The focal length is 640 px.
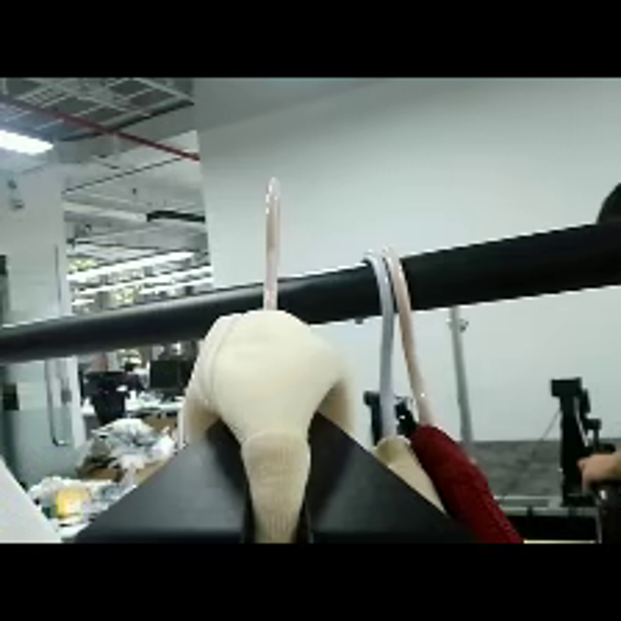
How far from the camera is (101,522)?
5.73 inches
